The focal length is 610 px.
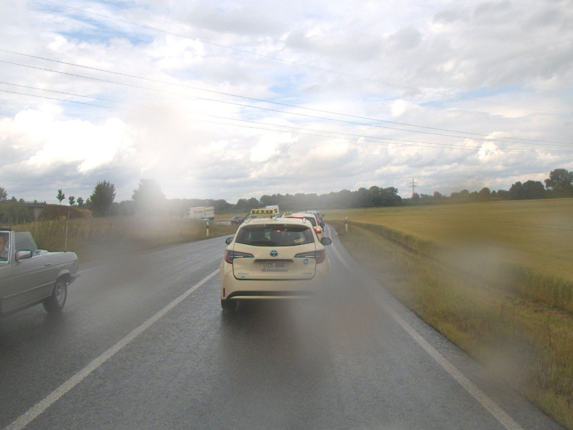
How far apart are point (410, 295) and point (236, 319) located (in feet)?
11.7

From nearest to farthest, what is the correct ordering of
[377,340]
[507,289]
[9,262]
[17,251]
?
[377,340] → [9,262] → [17,251] → [507,289]

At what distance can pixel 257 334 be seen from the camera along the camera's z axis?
8.02m

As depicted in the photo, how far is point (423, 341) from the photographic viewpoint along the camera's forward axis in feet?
23.9

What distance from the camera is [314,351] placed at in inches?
344

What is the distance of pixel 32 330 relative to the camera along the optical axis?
317 inches

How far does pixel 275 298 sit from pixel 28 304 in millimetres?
3413

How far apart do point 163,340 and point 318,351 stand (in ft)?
7.47

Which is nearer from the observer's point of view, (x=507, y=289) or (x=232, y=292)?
(x=232, y=292)

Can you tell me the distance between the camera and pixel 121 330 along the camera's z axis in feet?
26.5

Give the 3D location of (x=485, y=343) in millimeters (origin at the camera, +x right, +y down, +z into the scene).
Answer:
(2418, 1487, 7357)

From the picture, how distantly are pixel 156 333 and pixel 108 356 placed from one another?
1.24 m

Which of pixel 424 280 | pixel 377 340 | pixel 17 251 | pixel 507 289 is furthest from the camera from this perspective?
pixel 507 289

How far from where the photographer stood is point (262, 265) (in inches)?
344

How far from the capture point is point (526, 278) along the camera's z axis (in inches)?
632

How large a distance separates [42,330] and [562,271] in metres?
13.4

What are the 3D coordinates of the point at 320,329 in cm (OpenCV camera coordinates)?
(47, 151, 836)

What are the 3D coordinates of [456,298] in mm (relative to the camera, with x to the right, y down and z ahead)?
(3060, 1422, 10907)

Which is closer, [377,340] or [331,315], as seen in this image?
[377,340]

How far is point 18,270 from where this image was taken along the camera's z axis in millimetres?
7943

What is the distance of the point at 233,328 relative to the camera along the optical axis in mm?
8402

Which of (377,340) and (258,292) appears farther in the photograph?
(258,292)

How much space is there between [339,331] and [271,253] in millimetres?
1476
